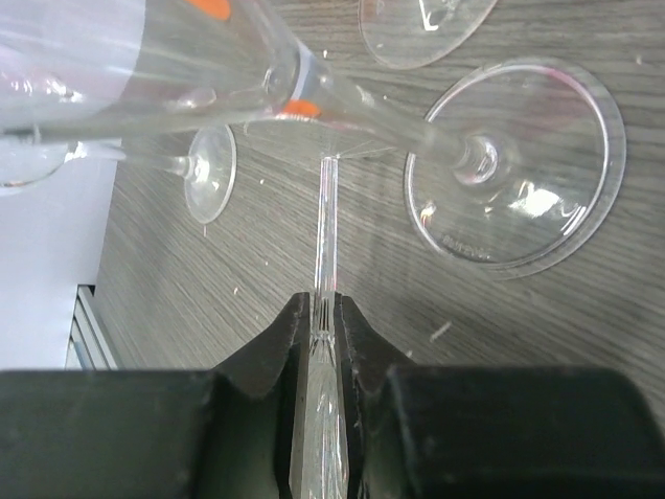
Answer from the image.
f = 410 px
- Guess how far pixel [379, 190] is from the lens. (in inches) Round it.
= 7
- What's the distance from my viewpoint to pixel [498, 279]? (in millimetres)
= 128
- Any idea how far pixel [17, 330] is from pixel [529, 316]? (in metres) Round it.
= 0.57
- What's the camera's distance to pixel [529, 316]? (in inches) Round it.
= 5
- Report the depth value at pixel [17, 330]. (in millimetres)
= 484
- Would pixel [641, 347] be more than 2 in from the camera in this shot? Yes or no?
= Yes.
